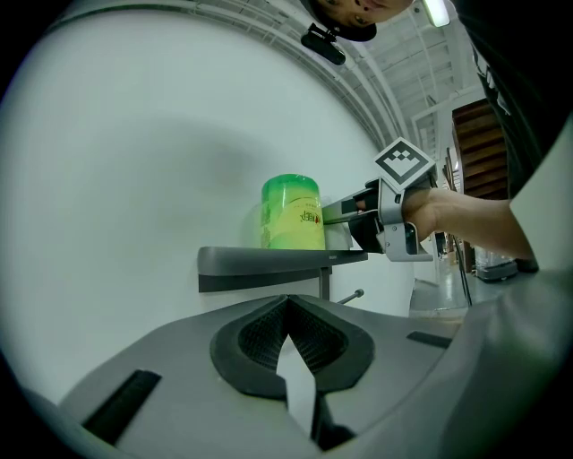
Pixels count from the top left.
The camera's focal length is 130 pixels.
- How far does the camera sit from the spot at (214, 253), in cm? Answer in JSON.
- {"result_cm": 8.4}
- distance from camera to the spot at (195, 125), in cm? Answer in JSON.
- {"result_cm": 17.4}
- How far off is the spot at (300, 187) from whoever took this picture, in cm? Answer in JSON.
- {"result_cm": 16.7}
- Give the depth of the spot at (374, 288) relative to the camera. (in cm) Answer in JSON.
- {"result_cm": 47.8}
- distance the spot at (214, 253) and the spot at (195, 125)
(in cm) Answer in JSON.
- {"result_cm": 24.4}
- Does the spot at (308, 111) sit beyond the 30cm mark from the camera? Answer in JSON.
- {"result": true}
